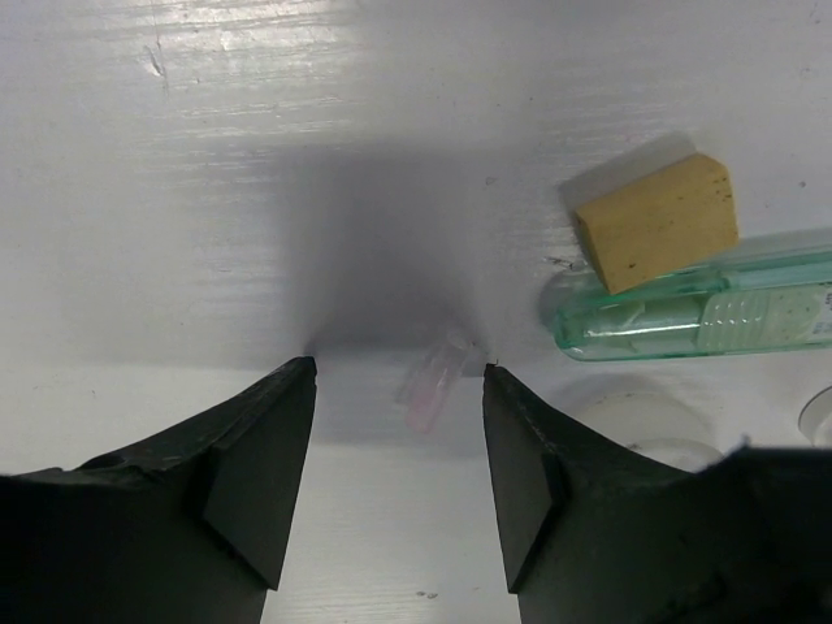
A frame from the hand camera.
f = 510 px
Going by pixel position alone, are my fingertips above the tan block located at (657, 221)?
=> No.
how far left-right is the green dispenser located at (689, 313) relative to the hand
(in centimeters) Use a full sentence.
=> The side-to-side move that centers the gripper on the green dispenser located at (689, 313) is 7.8 cm to the right.
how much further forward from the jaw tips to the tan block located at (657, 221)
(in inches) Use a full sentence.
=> The gripper's remaining advance to be level with the tan block located at (657, 221) is 0.4 in.
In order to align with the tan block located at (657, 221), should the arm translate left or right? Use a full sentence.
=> To bring the tool in line with the tan block located at (657, 221), nudge it right.
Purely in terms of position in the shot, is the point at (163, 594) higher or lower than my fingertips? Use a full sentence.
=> The point at (163, 594) is lower in the shot.
